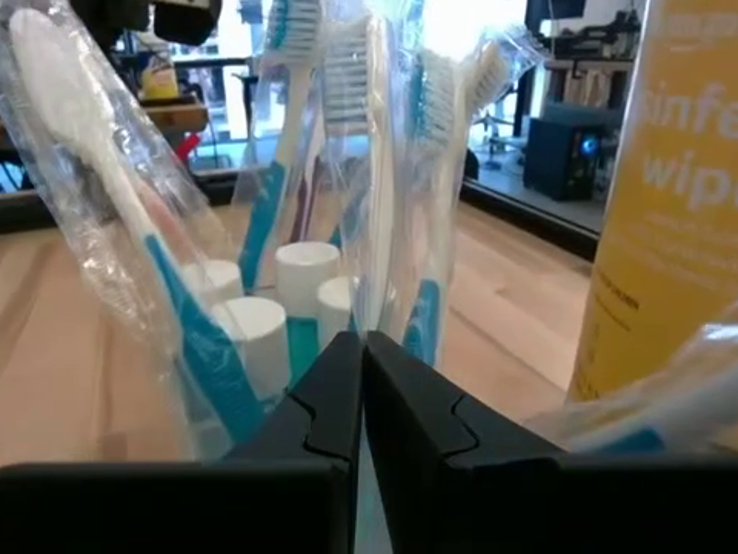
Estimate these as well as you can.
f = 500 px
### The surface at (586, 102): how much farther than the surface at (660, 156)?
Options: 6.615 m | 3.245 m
3.245 m

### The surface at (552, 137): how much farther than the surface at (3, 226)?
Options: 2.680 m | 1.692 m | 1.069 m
2.680 m

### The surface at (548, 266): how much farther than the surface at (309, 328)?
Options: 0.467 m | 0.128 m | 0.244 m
0.244 m

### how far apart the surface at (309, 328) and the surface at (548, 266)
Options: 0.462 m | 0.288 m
0.288 m

